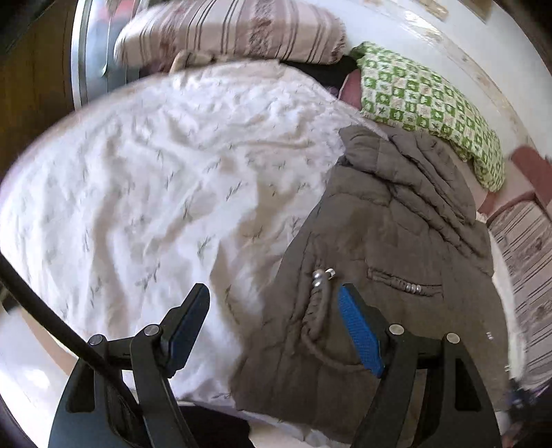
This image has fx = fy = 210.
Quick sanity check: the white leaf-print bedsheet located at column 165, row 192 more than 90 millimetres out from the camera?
Yep.
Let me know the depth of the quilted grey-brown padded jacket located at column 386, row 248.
218 millimetres.
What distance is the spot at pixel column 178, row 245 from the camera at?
165 millimetres.
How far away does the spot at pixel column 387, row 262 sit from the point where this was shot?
206 millimetres.
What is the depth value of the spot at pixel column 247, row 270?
163 millimetres.
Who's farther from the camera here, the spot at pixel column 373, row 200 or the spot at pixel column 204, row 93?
The spot at pixel column 204, row 93.
